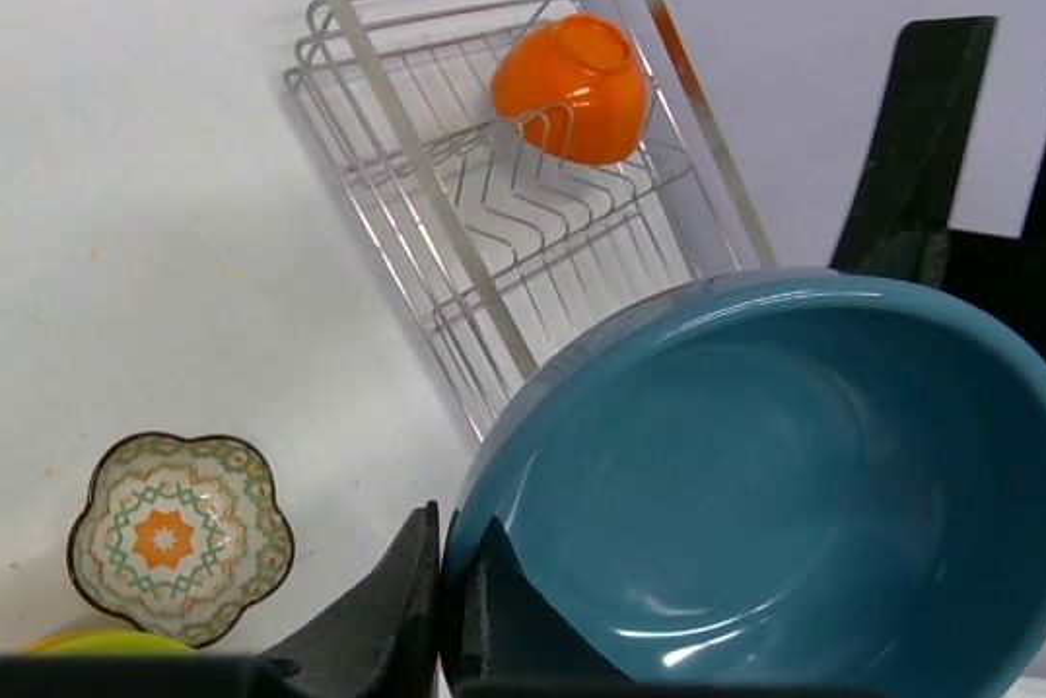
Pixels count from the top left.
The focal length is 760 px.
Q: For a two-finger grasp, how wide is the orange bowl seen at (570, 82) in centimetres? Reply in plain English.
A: Best guess: 10.8 centimetres.
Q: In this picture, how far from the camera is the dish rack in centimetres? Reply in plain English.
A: I'd say 55.8 centimetres.
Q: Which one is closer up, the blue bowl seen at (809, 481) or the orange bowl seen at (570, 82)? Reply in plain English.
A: The blue bowl, it seems.
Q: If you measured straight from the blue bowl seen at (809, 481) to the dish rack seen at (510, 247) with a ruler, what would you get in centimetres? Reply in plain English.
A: Just about 42.4 centimetres.
